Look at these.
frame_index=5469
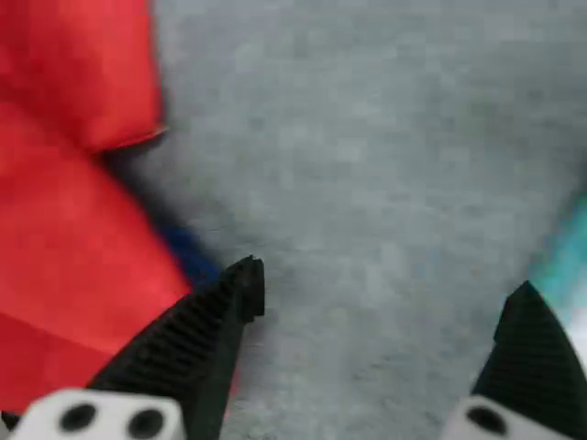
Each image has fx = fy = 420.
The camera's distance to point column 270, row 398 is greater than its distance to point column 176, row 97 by 60 mm.
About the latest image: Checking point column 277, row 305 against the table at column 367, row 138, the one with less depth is the table at column 367, row 138.
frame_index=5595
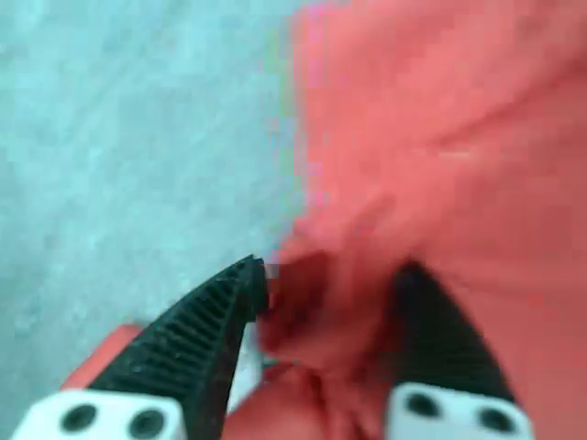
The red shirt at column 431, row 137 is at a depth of 114 mm.
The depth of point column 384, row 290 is 128 mm.
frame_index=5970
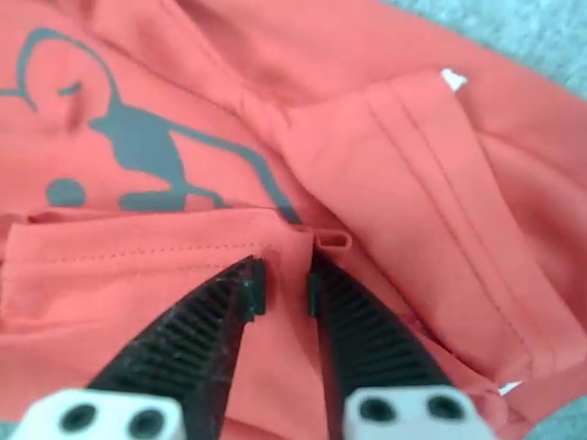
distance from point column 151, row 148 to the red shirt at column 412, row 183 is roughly 74 mm
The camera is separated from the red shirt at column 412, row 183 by 111 mm.
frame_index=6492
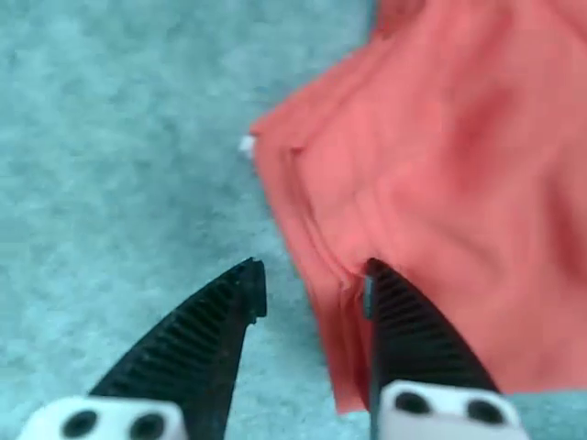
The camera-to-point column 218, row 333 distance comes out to 99 mm.
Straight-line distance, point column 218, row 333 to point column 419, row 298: 52 mm.
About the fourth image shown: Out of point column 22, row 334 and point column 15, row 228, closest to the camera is point column 15, row 228.
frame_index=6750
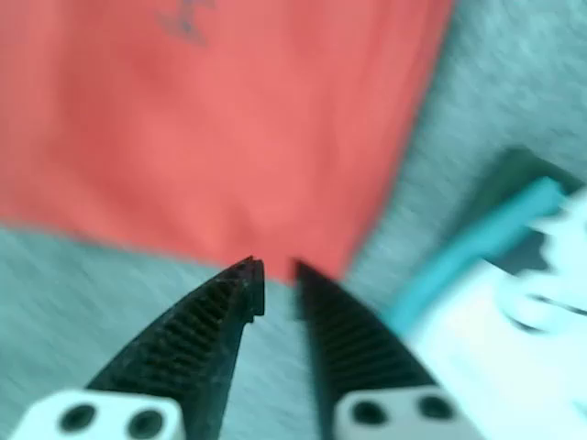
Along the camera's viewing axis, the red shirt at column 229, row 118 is 187 mm out.
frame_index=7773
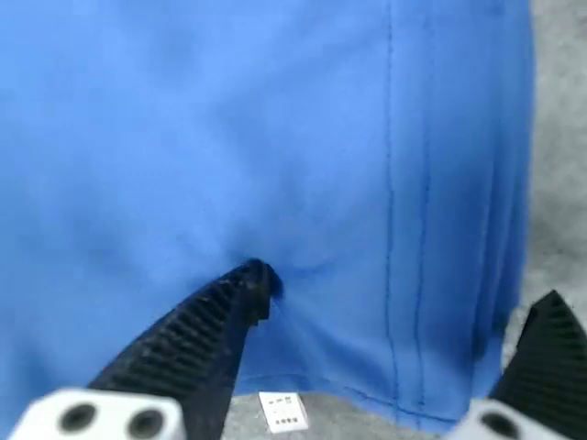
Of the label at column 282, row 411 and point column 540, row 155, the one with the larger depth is the label at column 282, row 411.
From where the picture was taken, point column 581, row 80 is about 97 mm away.
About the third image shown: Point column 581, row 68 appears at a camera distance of 108 mm.
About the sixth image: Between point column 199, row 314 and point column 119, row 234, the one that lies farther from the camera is point column 119, row 234.
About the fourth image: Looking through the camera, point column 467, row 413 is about 77 mm away.
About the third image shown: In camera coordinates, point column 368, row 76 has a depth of 108 mm.
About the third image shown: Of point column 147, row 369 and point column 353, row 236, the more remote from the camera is point column 353, row 236.
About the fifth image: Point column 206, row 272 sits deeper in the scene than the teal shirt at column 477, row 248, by 31 mm.
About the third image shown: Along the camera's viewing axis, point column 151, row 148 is 120 mm out.
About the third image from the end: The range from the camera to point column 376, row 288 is 115 mm.
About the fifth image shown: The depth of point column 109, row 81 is 182 mm.
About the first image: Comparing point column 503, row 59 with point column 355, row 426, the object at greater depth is point column 355, row 426.
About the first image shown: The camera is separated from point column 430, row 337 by 232 mm.
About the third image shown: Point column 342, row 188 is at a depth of 114 mm.
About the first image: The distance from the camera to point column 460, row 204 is 204 mm.
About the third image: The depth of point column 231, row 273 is 120 mm.
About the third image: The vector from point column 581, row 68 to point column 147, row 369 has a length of 128 mm.
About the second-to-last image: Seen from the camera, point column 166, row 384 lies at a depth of 84 mm.
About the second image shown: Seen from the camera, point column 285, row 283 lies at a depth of 132 mm.
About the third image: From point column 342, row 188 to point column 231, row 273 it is 40 mm.
